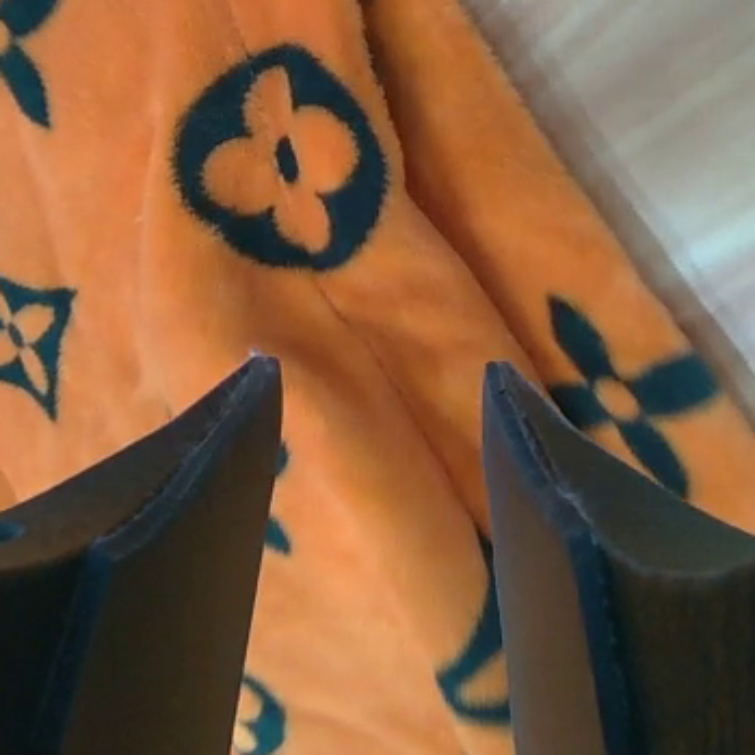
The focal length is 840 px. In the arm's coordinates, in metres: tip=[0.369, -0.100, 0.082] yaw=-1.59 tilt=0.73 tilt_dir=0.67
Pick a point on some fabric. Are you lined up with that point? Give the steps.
Fabric: pixel (213, 126)
Spot straight below the gripper: (509, 288)
Gap right in the image ≈ -0.068 m
Gap up in the image ≈ 0.036 m
Image right, in the arm's axes = (cos(yaw), sin(yaw)) = (cos(-1.59), sin(-1.59)) = (-0.019, -1.000)
Image up, in the arm's axes = (-sin(yaw), cos(yaw)) = (1.000, -0.019)
Move = gap right · image right + gap up · image up = -0.068 · (-0.019, -1.000) + 0.036 · (1.000, -0.019) = (0.037, 0.067) m
New position = tip + move = (0.369, -0.100) + (0.037, 0.067) = (0.406, -0.033) m
Distance to move = √(0.037² + 0.067²) = 0.077 m
Lined up (within 0.02 m)? 0.077 ≥ 0.02, so no
